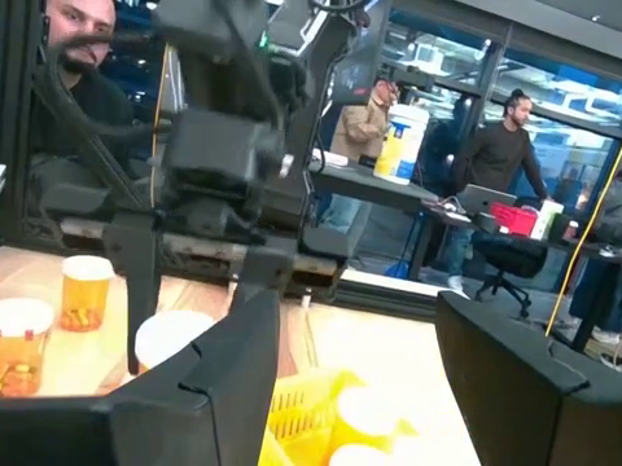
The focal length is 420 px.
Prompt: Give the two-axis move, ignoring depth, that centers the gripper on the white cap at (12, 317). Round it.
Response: Left by 24 cm; down by 11 cm.

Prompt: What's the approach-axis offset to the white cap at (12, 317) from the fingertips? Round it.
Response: 17 cm.

